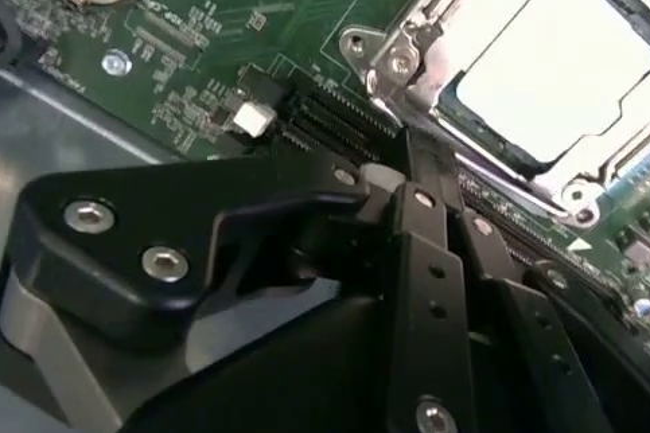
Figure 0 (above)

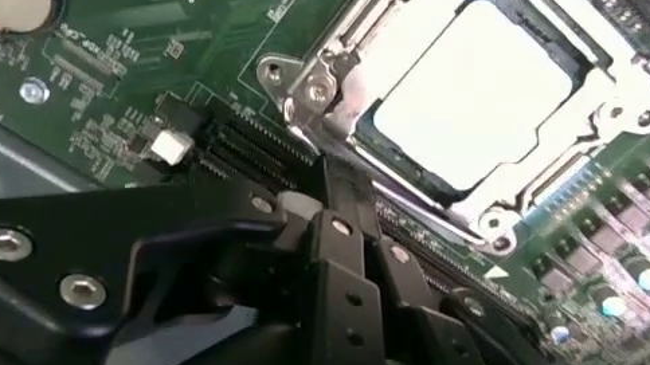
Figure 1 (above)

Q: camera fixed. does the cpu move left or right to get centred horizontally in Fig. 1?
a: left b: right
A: a
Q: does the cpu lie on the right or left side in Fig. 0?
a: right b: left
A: a
